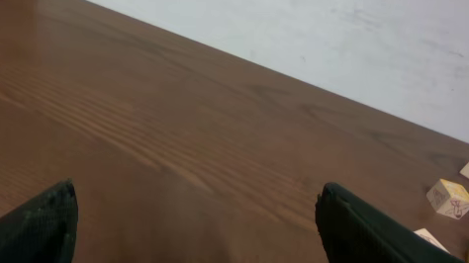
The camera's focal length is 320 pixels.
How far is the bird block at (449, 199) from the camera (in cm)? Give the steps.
True size: about 4.4 cm
Edge pixels: (437, 212), (462, 186)
Size in pixels = sqrt((462 - 437)^2 + (212 - 186)^2) = 36 px
Distance = focal length * true size / size in pixels = 320 * 4.4 / 36 = 39.1 cm
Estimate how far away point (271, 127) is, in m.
0.452
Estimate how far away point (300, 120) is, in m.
0.487
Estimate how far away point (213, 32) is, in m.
0.625
